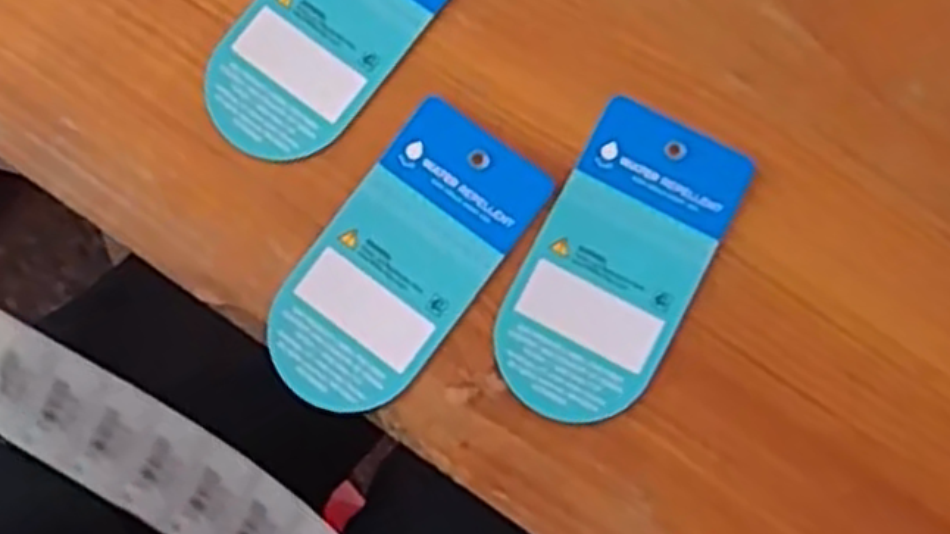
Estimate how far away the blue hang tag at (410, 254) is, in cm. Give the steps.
Edges: (496, 138), (296, 397)
Physical span ≈ 9.6 cm
Span in pixels = √((496 − 296)² + (397 − 138)²) = 327 px
Focal length ≈ 1040 px
Depth = focal length × physical span / span in pixels = 1040 × 9.6 / 327 = 30.5 cm
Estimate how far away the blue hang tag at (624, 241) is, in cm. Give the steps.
Edges: (686, 125), (539, 415)
Physical span ≈ 9.4 cm
Span in pixels = √((686 − 539)² + (415 − 125)²) = 325 px
Depth = focal length × physical span / span in pixels = 1040 × 9.4 / 325 = 30.1 cm
